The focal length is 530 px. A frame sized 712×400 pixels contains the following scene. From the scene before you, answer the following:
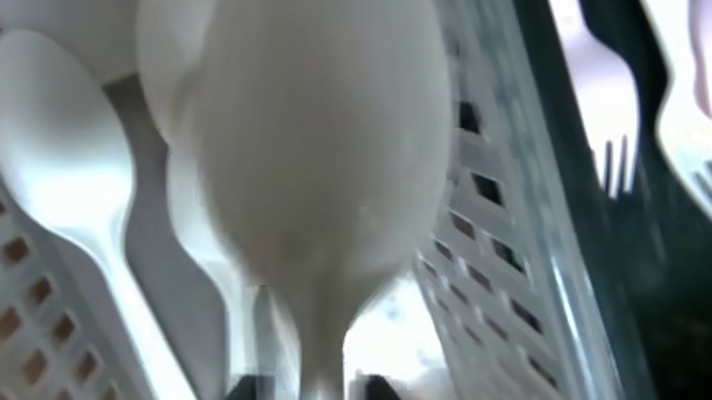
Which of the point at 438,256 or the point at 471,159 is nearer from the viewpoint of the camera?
the point at 471,159

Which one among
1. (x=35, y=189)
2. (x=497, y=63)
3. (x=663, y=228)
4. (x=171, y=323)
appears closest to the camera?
(x=497, y=63)

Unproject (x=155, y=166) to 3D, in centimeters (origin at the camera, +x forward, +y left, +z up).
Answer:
(15.9, 6.2, 1.0)

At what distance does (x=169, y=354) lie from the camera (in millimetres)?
174

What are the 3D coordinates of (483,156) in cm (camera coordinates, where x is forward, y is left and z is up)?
(9.6, -2.2, 0.8)

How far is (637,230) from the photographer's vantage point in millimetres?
190

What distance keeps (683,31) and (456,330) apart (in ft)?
0.372

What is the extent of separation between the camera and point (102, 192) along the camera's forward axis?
0.514 ft

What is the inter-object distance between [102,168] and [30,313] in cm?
4.7

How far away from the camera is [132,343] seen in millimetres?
171

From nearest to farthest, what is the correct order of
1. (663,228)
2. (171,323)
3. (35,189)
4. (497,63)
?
(497,63)
(35,189)
(171,323)
(663,228)

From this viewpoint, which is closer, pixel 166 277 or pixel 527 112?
pixel 527 112

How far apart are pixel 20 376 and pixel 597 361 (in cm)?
12.6

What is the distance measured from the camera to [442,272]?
0.156 m

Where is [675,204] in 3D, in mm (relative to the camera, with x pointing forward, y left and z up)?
(191, -108, -2)

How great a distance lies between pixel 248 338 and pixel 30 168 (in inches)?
3.41

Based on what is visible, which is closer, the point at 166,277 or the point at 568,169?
the point at 568,169

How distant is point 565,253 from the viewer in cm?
8.9

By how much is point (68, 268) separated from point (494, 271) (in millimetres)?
129

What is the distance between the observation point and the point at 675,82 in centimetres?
17.5

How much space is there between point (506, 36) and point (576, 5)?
10.1 cm

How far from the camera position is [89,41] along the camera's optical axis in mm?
146

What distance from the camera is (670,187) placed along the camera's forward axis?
0.619ft
